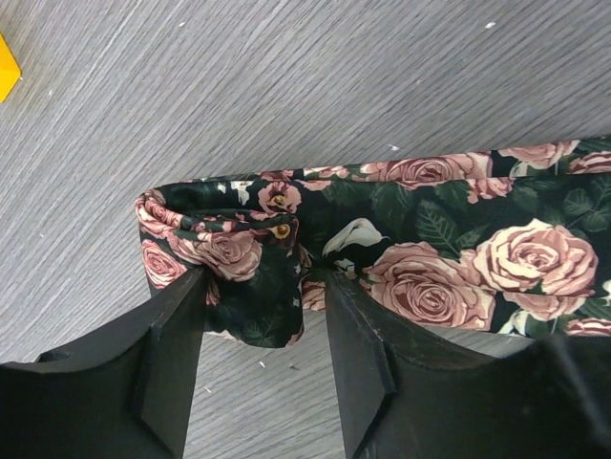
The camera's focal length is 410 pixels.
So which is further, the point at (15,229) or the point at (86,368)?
point at (15,229)
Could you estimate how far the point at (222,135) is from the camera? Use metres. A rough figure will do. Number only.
0.17
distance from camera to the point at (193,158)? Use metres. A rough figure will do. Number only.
0.17
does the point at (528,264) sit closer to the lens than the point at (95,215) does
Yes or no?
yes
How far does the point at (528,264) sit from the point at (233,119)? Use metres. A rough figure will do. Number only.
0.12
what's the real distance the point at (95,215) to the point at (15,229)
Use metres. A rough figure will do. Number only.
0.07
